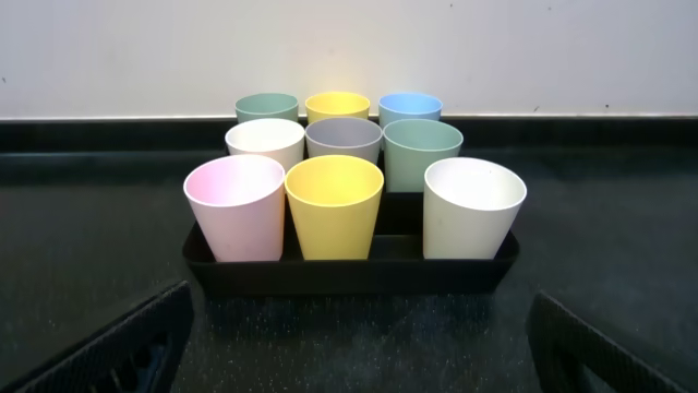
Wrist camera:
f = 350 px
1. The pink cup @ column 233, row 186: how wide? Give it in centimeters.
6.5 cm.
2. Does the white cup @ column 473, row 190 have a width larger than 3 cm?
Yes.
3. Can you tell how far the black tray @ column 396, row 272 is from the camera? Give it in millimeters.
270 mm.
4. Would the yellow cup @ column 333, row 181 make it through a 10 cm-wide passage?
Yes.
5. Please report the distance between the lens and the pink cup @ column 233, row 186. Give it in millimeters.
299 mm.
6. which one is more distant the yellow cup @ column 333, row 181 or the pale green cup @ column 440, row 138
The pale green cup.
